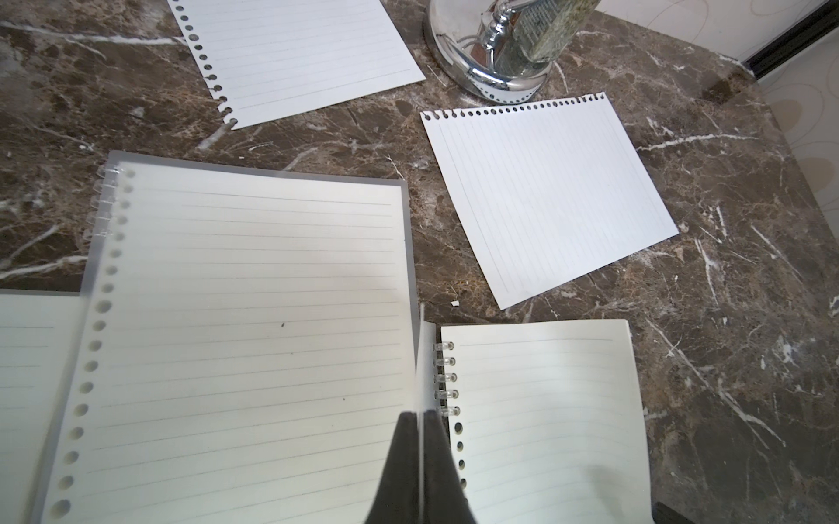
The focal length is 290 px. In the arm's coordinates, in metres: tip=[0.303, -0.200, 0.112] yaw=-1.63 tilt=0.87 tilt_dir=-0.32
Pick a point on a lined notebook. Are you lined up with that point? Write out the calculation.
Lined notebook: at (243, 386)
Spot straight below the gripper: (370, 404)
Offset right in the image ≈ -0.074 m
Offset up in the image ≈ 0.010 m
Image right, in the arm's axes = (cos(yaw), sin(yaw)) = (cos(-1.63), sin(-1.63)) = (-0.059, -0.998)
Image up, in the arm's axes = (-sin(yaw), cos(yaw)) = (0.998, -0.059)
Move = offset right · image right + offset up · image up = -0.074 · (-0.059, -0.998) + 0.010 · (0.998, -0.059) = (0.014, 0.073) m
Target = tip + move = (0.303, -0.200) + (0.014, 0.073) = (0.317, -0.127) m
Distance to move = √(0.014² + 0.073²) = 0.074 m
Lined up (within 0.02 m)? 0.074 ≥ 0.02, so no
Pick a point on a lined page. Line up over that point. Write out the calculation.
Lined page: at (286, 57)
Spot straight below the gripper: (370, 404)
Offset right in the image ≈ -0.085 m
Offset up in the image ≈ 0.249 m
Image right, in the arm's axes = (cos(yaw), sin(yaw)) = (cos(-1.63), sin(-1.63)) = (-0.059, -0.998)
Image up, in the arm's axes = (-sin(yaw), cos(yaw)) = (0.998, -0.059)
Move = offset right · image right + offset up · image up = -0.085 · (-0.059, -0.998) + 0.249 · (0.998, -0.059) = (0.254, 0.070) m
Target = tip + move = (0.303, -0.200) + (0.254, 0.070) = (0.557, -0.130) m
Distance to move = √(0.254² + 0.070²) = 0.263 m
Lined up before the move (within 0.02 m)? 0.263 ≥ 0.02, so no
